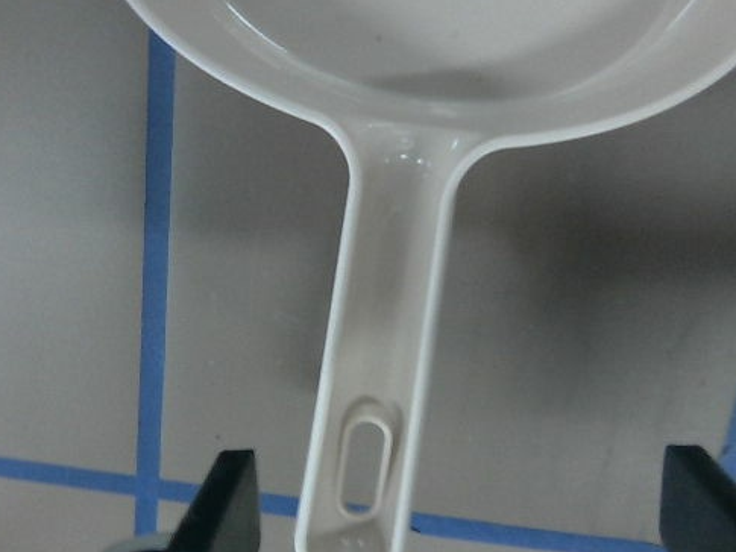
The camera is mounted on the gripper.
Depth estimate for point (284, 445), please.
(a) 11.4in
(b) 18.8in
(a) 11.4in
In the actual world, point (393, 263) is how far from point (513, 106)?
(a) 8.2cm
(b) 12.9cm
(a) 8.2cm
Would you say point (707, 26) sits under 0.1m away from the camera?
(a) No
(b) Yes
(a) No
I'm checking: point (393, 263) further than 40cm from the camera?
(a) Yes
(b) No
(b) No
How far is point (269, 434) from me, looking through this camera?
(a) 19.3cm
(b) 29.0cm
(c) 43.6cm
(b) 29.0cm
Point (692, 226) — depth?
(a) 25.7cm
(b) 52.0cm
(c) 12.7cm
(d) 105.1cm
(a) 25.7cm
